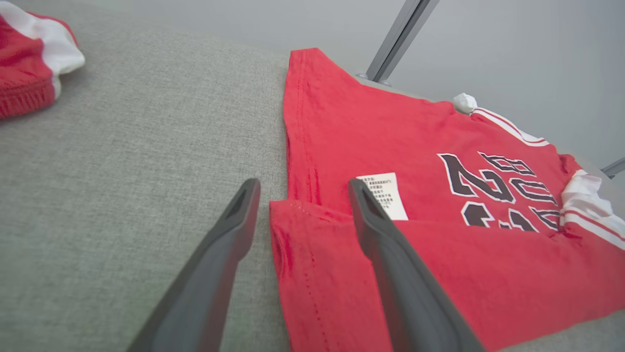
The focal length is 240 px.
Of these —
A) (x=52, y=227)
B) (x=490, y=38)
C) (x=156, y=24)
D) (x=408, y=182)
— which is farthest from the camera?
(x=490, y=38)

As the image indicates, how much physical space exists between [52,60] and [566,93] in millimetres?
1013

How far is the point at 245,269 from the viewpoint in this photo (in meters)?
0.12

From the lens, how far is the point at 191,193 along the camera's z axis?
0.13 metres

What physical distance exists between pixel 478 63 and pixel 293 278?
0.71 meters

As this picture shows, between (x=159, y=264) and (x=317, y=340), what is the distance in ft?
0.26

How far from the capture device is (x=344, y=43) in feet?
1.80

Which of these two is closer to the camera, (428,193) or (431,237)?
(431,237)

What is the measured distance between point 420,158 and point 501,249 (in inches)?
3.52

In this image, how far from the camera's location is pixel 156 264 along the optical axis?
10.7cm

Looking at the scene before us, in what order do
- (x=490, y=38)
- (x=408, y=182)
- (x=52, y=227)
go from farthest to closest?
(x=490, y=38) → (x=408, y=182) → (x=52, y=227)

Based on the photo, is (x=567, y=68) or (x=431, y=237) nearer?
(x=431, y=237)

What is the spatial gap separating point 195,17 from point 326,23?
0.28 metres

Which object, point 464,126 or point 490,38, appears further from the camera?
point 490,38

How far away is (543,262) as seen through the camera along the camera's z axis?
164 mm

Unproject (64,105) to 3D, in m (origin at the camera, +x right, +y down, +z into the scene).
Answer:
(-0.152, -0.039, 0.141)

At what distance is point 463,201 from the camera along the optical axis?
0.20m

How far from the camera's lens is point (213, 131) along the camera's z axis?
0.16m

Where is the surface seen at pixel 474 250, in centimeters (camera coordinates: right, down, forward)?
(10.4, 5.2, 15.0)

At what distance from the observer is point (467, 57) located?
0.57m

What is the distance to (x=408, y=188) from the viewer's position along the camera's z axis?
0.18 metres

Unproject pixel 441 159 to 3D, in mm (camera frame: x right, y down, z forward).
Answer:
(120, -9, 220)

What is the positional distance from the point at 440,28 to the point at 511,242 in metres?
0.54
